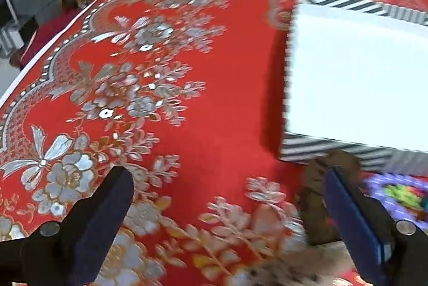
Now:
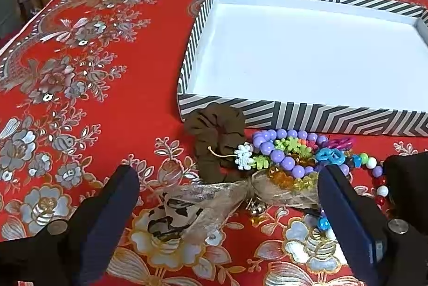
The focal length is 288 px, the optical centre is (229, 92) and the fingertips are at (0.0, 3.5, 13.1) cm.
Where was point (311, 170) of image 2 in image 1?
[422, 224]
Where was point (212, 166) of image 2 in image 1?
[321, 218]
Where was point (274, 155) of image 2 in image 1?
[384, 204]
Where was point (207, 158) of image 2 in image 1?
[318, 210]
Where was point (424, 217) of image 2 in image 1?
out of view
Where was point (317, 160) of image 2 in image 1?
out of view
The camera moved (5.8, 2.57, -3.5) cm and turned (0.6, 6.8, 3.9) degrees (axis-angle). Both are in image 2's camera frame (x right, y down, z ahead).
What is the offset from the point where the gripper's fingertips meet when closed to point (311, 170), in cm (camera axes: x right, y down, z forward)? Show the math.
Same point in image 1: (422, 224)
Lens distortion: too large to triangulate
Estimated depth: about 18.7 cm
Right of the camera: about 5.7 cm
Down from the camera: about 5.3 cm
Offset = (right, down, depth) - fingertips = (5.7, 5.3, 18.7) - (0.0, 3.5, 13.1) = (5.7, 1.8, 5.6) cm
Is that point where the fingertips would close? no
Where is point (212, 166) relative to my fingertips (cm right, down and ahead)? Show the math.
Same point in image 1: (321, 218)
Lens distortion: too large to triangulate
Estimated depth: about 20.8 cm
Right of the camera: about -1.2 cm
Down from the camera: about 5.5 cm
Offset = (right, down, depth) - fingertips = (-1.2, 5.5, 20.8) - (0.0, 3.5, 13.1) = (-1.2, 2.0, 7.7) cm
Is that point where the fingertips would close? no
